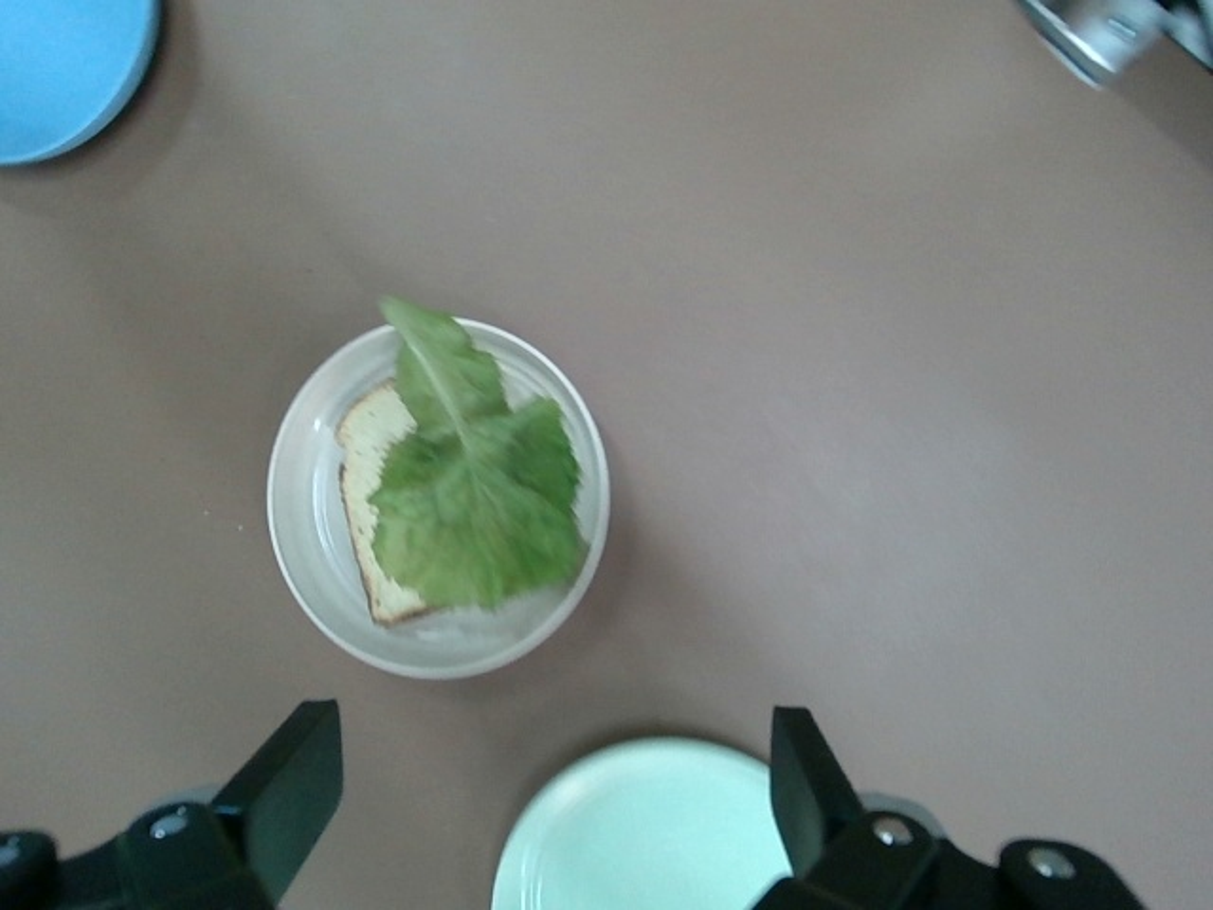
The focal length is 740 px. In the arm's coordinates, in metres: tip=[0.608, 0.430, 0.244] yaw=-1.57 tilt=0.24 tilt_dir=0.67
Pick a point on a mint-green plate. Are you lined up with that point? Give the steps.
Mint-green plate: at (651, 823)
Where the gripper would land: (655, 595)
Error right in the image ≈ -0.003 m
Error up in the image ≈ -0.122 m
Image right, in the arm's axes = (cos(yaw), sin(yaw)) = (cos(-1.57), sin(-1.57)) = (0.001, -1.000)
Image up, in the arm's axes = (-sin(yaw), cos(yaw)) = (1.000, 0.001)
Move = error right × image right + error up × image up = -0.003 × (0.001, -1.000) + (-0.122) × (1.000, 0.001) = (-0.122, 0.003) m
Goal = tip + move = (0.608, 0.430) + (-0.122, 0.003) = (0.486, 0.433) m
Length of the move = √((-0.122)² + 0.003²) = 0.122 m
Lined up (within 0.02 m)? 0.122 ≥ 0.02, so no
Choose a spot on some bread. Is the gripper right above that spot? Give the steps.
Bread: at (376, 421)
Where the gripper would land: (655, 595)
Error right in the image ≈ -0.156 m
Error up in the image ≈ 0.100 m
Image right, in the arm's axes = (cos(yaw), sin(yaw)) = (cos(-1.57), sin(-1.57)) = (0.001, -1.000)
Image up, in the arm's axes = (-sin(yaw), cos(yaw)) = (1.000, 0.001)
Move = error right × image right + error up × image up = -0.156 × (0.001, -1.000) + 0.100 × (1.000, 0.001) = (0.100, 0.156) m
Goal = tip + move = (0.608, 0.430) + (0.100, 0.156) = (0.708, 0.586) m
Length of the move = √(0.100² + 0.156²) = 0.185 m
Lined up (within 0.02 m)? 0.185 ≥ 0.02, so no
